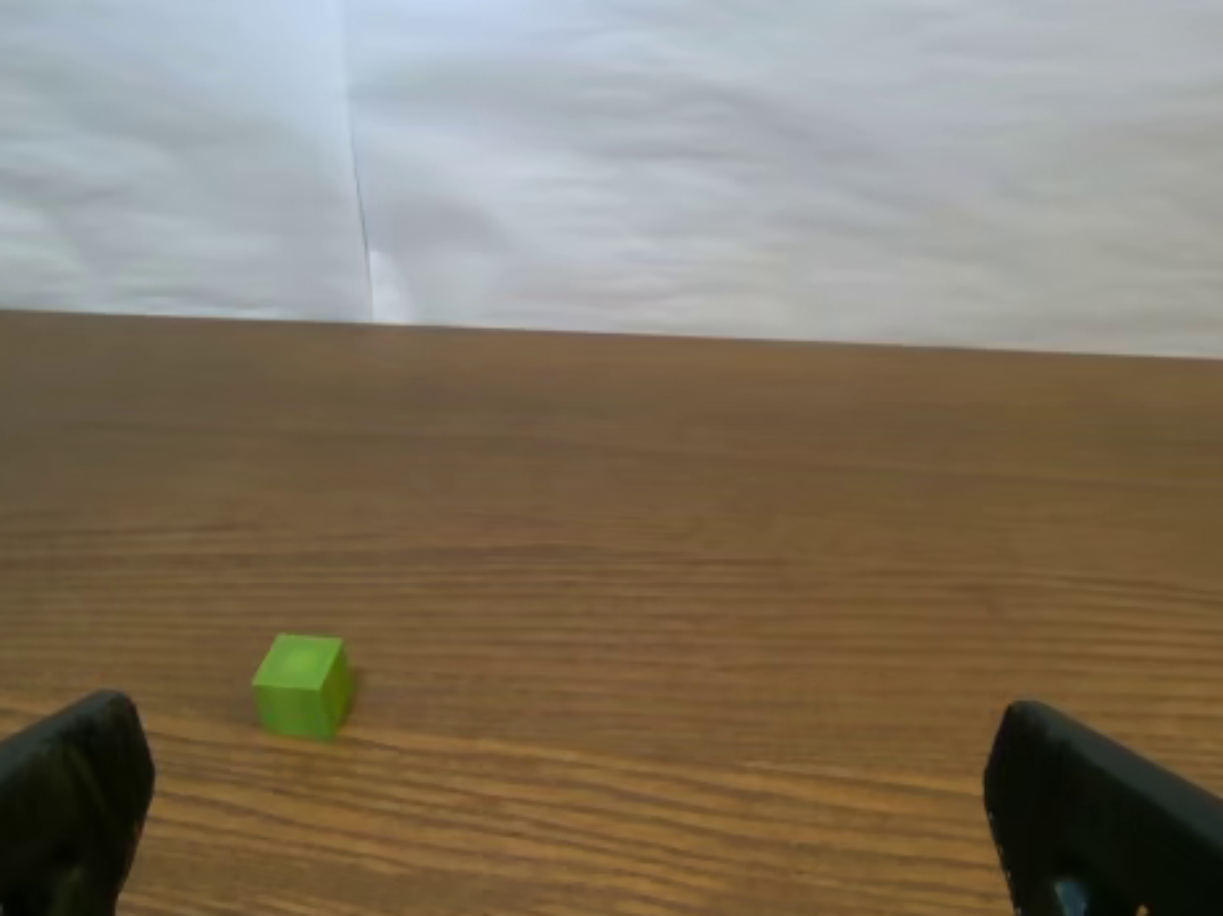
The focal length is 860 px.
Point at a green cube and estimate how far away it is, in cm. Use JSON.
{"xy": [300, 683], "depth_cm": 30.5}
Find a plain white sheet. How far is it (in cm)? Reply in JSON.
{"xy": [32, 153], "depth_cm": 62.8}
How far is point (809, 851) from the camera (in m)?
0.278
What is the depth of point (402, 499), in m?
0.457
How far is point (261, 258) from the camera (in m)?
0.650
